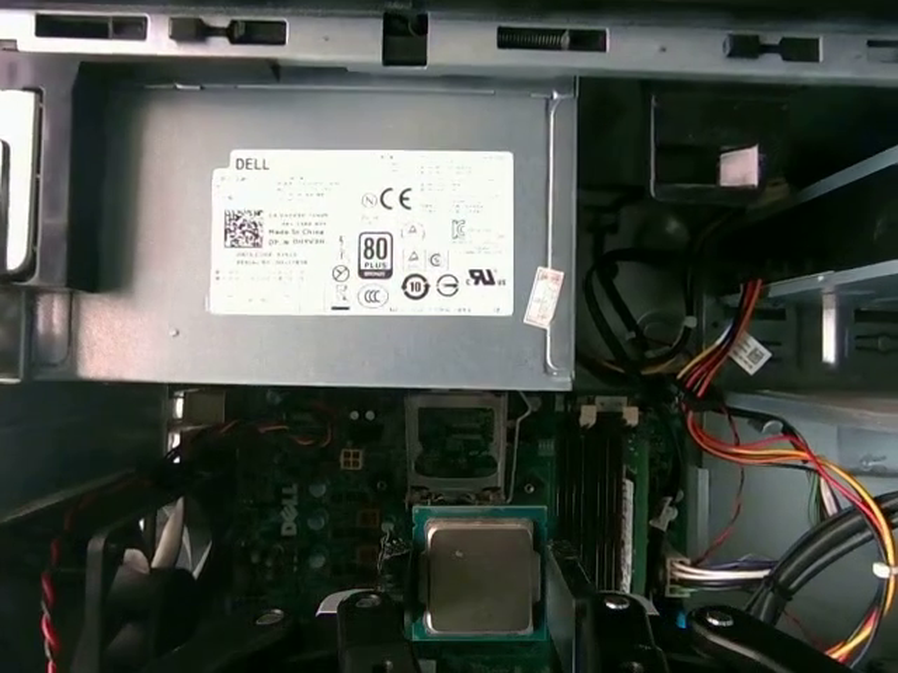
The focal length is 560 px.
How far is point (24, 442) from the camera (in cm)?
15.0
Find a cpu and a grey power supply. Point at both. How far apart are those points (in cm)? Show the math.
Cpu: at (481, 574), depth ≈ 15.2 cm
Grey power supply: at (323, 226), depth ≈ 14.2 cm
Difference in the image plane ≈ 10.2 cm
Depth difference = 15.2 − 14.2 = 1.0 cm
Distance = √(difference in the image plane² + depth difference²) = √(10.2² + 1.0²) = 10.2 cm
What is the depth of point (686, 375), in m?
0.252
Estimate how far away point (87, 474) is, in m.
0.182
